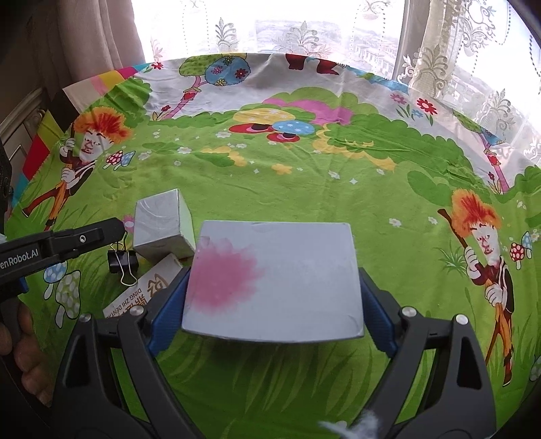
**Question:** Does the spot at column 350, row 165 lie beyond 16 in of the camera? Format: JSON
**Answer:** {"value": false}

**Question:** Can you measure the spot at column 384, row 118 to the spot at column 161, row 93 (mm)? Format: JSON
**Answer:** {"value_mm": 424}

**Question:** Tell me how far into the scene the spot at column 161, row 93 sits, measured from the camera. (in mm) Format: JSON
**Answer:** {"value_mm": 335}

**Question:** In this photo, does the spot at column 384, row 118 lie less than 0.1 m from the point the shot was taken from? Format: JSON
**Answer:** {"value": false}

